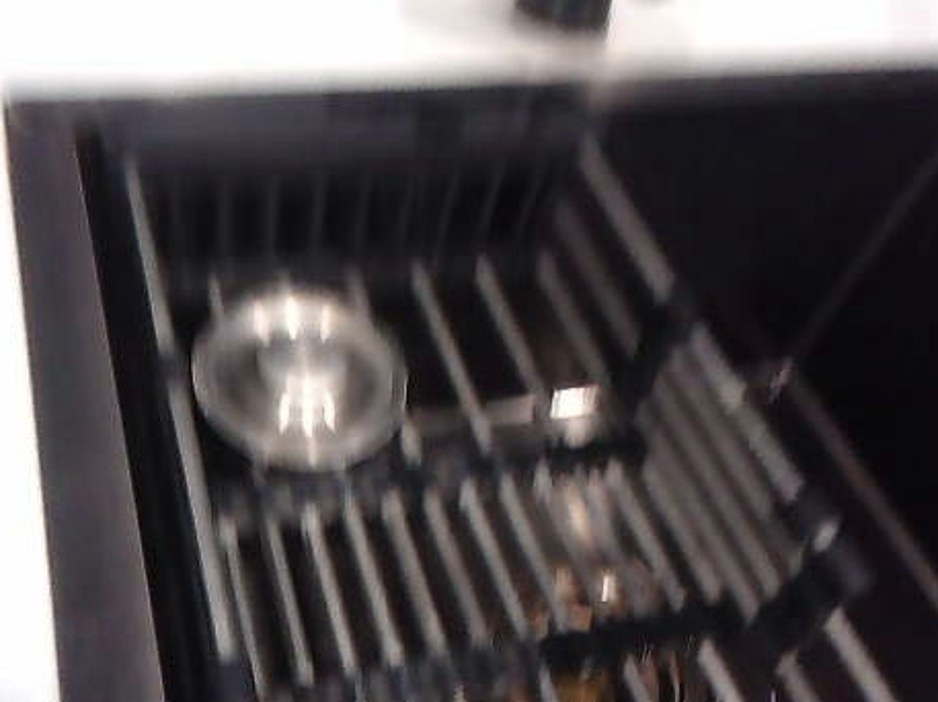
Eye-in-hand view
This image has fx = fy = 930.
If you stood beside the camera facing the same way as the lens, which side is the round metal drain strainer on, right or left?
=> Left.
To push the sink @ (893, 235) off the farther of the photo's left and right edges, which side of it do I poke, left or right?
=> Right.
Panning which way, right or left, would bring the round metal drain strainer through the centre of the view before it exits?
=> Left.
